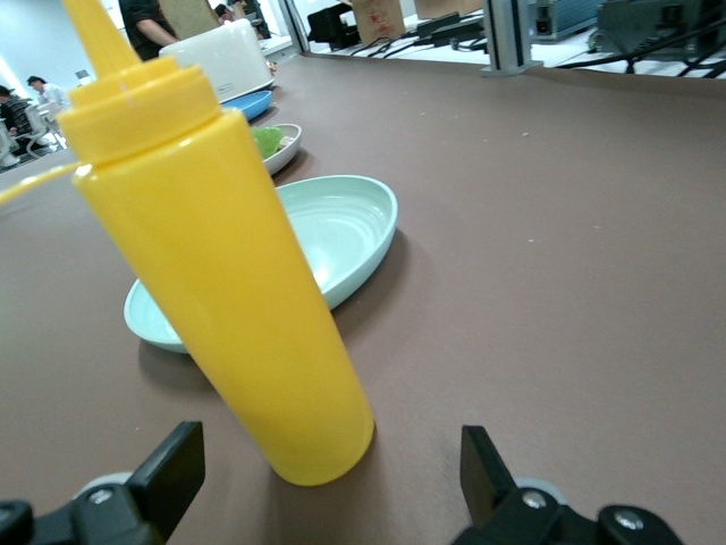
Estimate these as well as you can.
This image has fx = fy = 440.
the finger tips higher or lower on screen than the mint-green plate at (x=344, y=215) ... lower
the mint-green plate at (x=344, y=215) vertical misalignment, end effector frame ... 8 cm up
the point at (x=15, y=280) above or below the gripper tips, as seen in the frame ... above
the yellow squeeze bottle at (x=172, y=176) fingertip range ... 11 cm
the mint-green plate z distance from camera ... 35 cm
